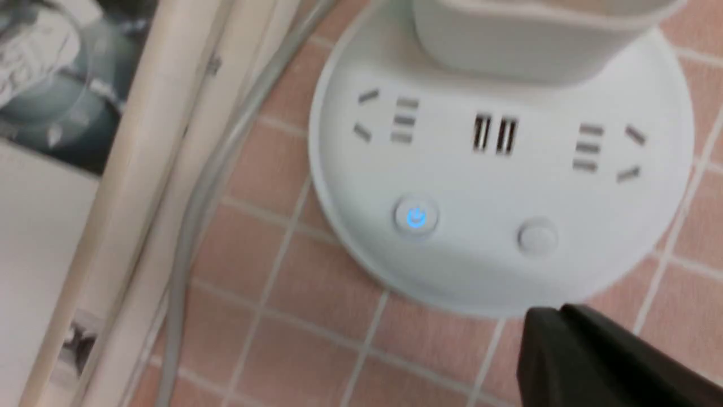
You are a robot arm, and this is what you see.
Please compare pixel (406, 204) and pixel (208, 208) and say which is nearer to the camera.
[A] pixel (406, 204) [B] pixel (208, 208)
Answer: A
camera to pixel (281, 215) distance pls
[A] 12.6 inches [B] 18.5 inches [C] 8.6 inches [D] 27.1 inches
Answer: C
Next: pixel (184, 29) or pixel (549, 69), which is closer to the camera?
[A] pixel (549, 69) [B] pixel (184, 29)
Answer: A
Find the depth of pixel (473, 237).
[A] 7.1 inches [B] 22.6 inches [C] 12.6 inches
Answer: A
